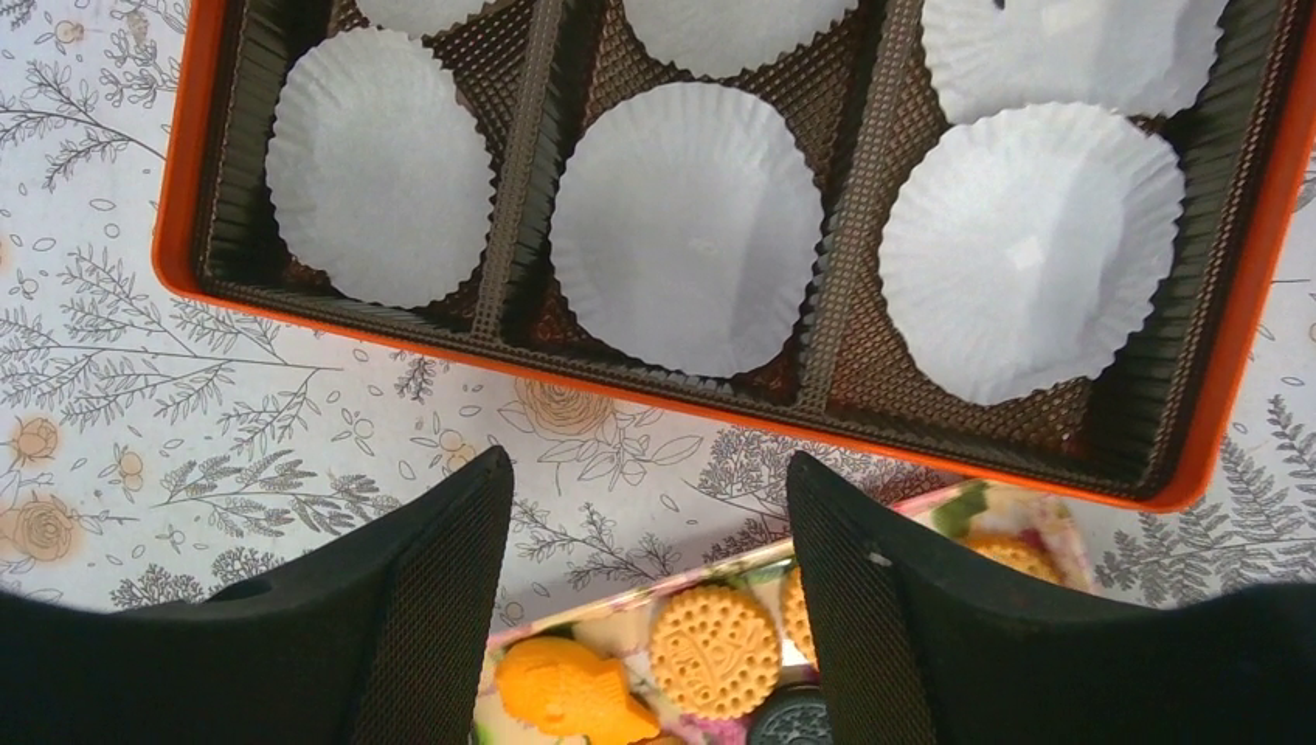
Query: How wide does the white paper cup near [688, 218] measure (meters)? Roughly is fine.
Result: 0.09 meters
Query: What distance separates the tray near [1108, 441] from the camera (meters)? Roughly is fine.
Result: 0.21 meters
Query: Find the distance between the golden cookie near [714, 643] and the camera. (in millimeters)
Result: 239 millimeters
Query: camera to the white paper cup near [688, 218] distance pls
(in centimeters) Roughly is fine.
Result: 22 centimeters
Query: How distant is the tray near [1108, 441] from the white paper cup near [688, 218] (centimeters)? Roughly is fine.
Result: 15 centimeters
